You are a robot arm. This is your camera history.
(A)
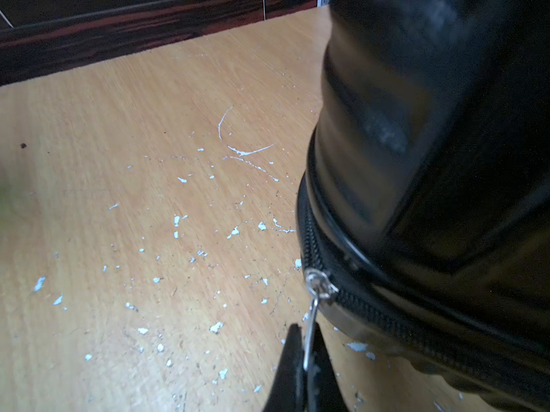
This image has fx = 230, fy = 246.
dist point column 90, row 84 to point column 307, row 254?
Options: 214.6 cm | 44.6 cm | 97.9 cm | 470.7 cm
44.6 cm
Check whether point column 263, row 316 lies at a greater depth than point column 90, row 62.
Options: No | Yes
No
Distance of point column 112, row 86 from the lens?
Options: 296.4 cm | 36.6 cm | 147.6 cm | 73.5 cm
36.6 cm
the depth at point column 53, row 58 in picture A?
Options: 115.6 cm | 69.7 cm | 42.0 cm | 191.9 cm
42.0 cm
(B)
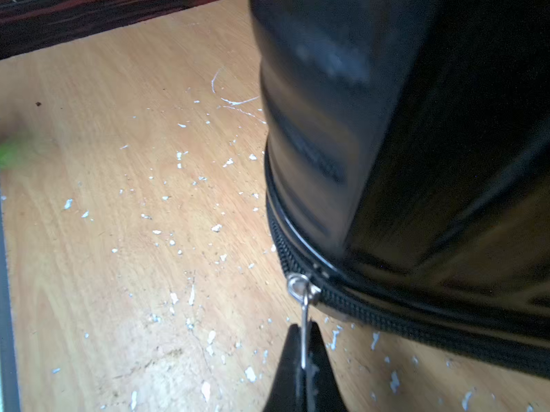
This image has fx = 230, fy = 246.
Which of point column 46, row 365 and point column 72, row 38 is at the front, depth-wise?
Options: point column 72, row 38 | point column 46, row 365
point column 46, row 365
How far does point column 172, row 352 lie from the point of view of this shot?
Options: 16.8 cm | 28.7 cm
16.8 cm
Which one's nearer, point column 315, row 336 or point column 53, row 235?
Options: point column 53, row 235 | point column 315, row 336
point column 315, row 336
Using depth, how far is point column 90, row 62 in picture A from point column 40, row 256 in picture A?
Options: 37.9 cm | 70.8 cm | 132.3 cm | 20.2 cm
37.9 cm
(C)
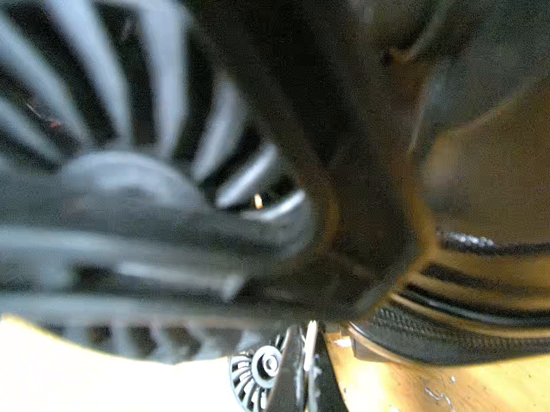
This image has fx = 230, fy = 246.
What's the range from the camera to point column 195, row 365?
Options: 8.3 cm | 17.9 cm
17.9 cm
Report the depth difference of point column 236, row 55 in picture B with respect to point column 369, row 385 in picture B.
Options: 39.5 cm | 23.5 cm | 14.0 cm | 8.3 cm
23.5 cm
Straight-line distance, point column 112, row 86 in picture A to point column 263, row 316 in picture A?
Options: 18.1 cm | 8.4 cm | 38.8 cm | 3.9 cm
38.8 cm
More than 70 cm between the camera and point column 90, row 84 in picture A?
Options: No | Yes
No
